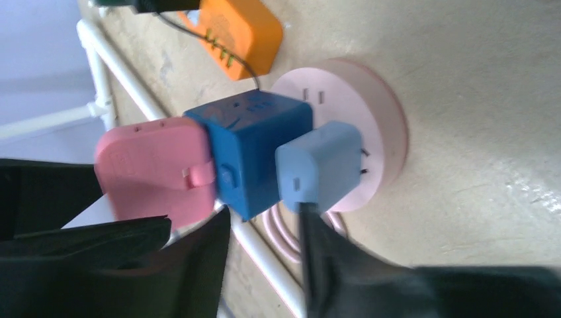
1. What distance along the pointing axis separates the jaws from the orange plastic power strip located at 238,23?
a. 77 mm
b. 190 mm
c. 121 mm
c. 121 mm
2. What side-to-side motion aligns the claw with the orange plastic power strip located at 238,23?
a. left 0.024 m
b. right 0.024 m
a. left 0.024 m
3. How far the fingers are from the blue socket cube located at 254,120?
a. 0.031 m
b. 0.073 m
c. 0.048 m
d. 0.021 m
c. 0.048 m
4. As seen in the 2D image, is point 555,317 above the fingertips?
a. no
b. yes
a. no
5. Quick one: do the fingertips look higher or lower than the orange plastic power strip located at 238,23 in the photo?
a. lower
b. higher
a. lower
